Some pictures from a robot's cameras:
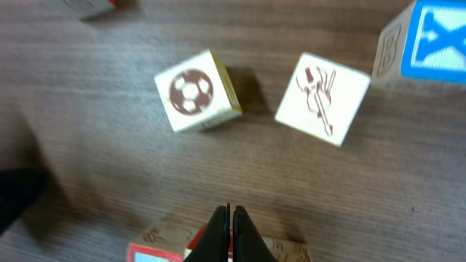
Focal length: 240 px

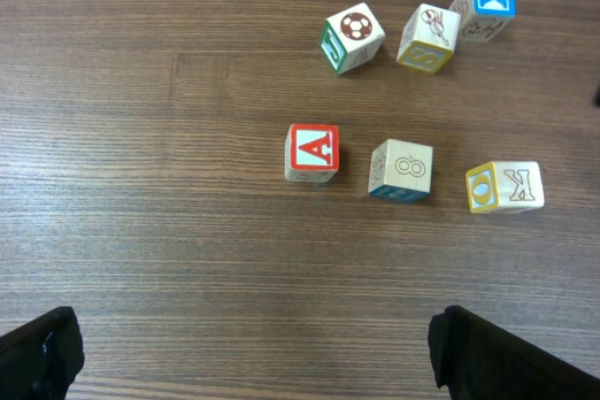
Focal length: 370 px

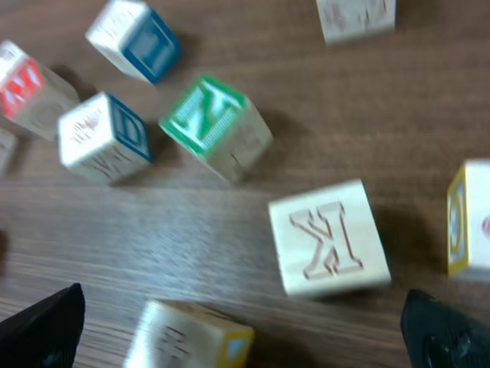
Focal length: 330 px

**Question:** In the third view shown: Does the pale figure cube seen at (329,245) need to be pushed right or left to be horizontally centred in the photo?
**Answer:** left

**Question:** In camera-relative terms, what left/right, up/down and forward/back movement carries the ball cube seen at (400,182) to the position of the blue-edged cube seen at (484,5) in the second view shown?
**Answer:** 70 millimetres right; 123 millimetres up; 29 millimetres forward

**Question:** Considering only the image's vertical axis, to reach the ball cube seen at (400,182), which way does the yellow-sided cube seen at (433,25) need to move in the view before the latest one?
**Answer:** down

